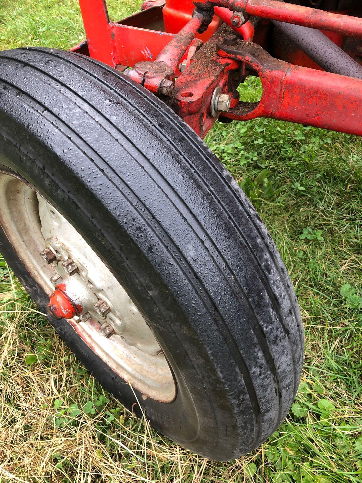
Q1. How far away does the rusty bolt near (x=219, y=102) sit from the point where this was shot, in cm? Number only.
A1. 92.5

